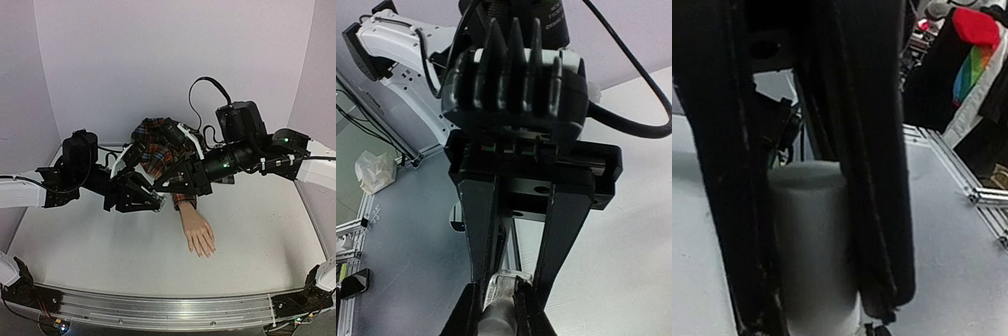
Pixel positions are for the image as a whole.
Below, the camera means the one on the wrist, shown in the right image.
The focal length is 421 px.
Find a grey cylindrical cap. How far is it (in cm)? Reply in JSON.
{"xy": [810, 235], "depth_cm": 6.6}
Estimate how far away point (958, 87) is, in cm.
143.5
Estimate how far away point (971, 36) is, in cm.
133.9
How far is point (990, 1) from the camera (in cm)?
182.0
